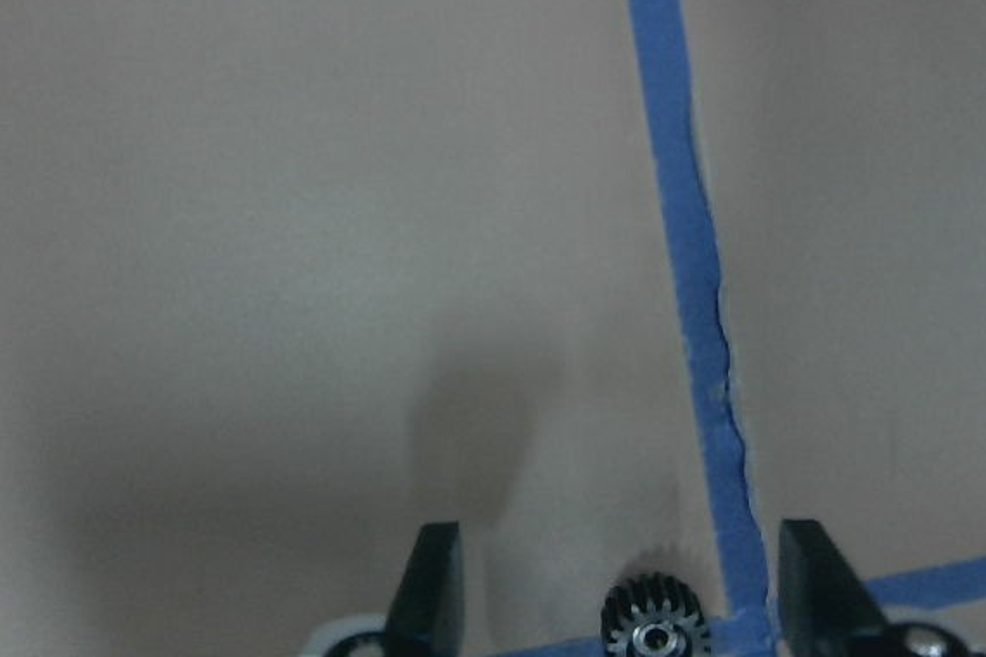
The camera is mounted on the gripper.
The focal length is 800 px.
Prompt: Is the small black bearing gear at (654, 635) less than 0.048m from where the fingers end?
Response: Yes

